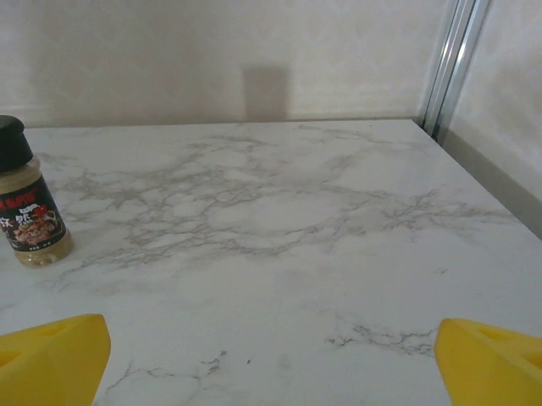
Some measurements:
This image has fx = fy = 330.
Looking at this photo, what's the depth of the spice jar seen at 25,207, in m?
Around 0.22m.
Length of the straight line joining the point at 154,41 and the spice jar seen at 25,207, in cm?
About 28cm apart.
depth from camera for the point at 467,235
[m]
Estimated at 0.29m.
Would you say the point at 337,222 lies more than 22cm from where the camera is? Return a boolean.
true
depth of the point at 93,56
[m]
Depth: 0.41m.
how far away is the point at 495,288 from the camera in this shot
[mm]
241mm from the camera.
